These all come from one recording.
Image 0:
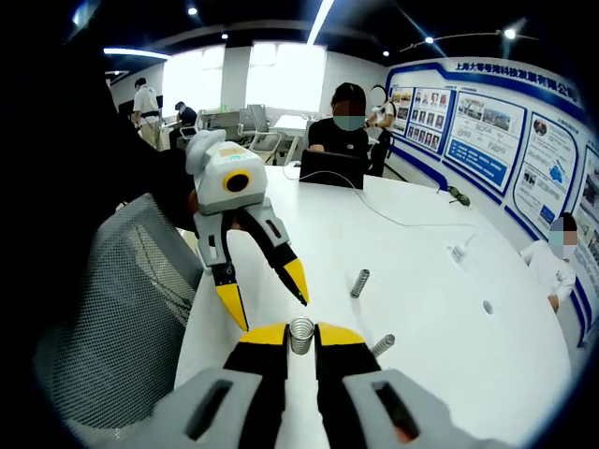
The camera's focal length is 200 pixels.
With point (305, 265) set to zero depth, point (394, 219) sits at 17.7 cm.
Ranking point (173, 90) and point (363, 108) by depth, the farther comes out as point (173, 90).
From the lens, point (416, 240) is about 45.4 cm away.
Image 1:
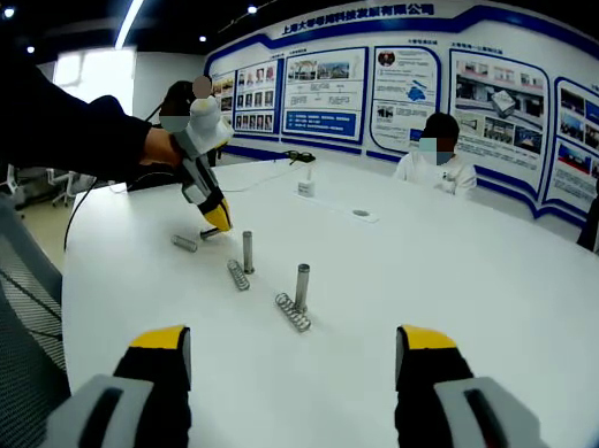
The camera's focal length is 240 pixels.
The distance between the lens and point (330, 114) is 240.3 cm.
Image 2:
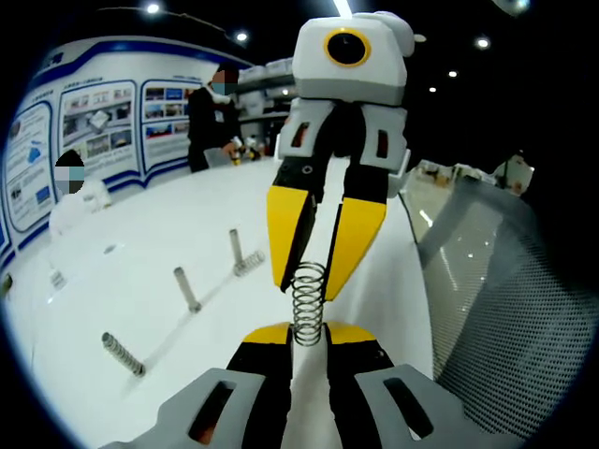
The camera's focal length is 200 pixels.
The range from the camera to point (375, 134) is 10.2 cm.
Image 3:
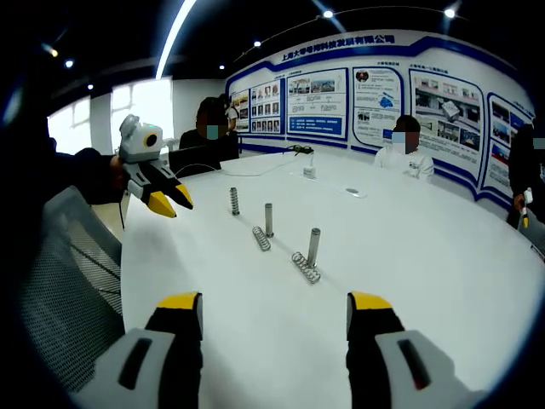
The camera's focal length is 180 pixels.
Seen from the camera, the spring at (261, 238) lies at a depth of 28.2 cm.
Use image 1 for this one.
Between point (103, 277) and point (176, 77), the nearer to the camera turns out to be point (103, 277).
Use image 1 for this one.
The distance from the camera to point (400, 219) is 54.8 cm.
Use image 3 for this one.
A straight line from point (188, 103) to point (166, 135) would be 100.3 cm long.
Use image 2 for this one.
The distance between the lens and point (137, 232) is 36.8 cm.
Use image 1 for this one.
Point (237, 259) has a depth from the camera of 34.2 cm.
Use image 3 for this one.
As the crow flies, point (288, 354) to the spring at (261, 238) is 18.3 cm.
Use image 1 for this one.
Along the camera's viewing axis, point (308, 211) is 54.3 cm out.
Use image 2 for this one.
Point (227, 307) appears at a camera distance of 20.4 cm.
